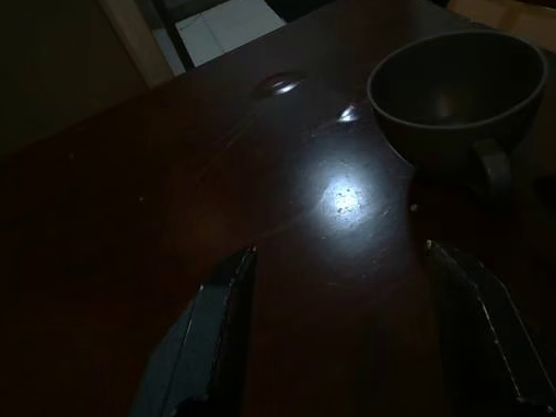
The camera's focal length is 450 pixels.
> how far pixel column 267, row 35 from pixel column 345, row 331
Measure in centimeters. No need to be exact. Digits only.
39
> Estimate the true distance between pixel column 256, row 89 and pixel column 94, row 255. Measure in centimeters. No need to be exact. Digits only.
21
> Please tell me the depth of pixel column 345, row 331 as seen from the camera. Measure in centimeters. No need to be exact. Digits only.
23
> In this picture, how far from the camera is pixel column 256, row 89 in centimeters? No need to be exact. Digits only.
44
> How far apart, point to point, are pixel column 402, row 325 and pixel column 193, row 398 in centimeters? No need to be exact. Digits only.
17
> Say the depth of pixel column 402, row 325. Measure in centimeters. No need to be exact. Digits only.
22
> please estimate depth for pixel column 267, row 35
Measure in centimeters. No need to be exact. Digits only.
52
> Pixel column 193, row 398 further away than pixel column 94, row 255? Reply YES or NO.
NO
